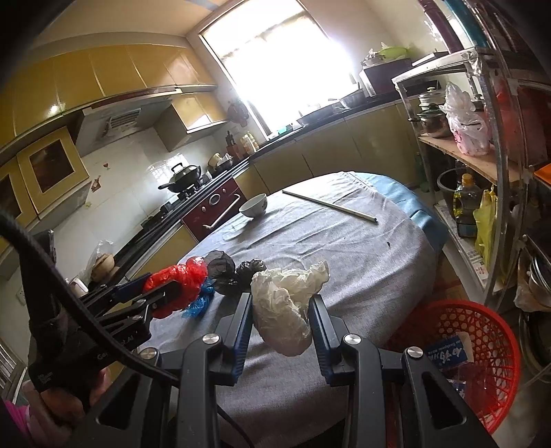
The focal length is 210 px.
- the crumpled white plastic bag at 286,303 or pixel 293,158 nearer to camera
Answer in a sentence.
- In this photo, of the crumpled white plastic bag at 286,303 and pixel 293,158, the one closer to the camera is the crumpled white plastic bag at 286,303.
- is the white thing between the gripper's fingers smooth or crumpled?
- crumpled up
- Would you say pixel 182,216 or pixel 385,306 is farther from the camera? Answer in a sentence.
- Looking at pixel 182,216 and pixel 385,306, the one further back is pixel 182,216.
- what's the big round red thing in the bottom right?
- it's a red tub with a few things inside it.
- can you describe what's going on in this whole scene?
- it's a tilted view of a kitchen with yellowish cabinets, a bright window and a table covered in a grey cloth. a black gripper holds something white over the table, and another black arm on the left is by something red. there's a metal shelf rack full of kitchen stuff on the right.
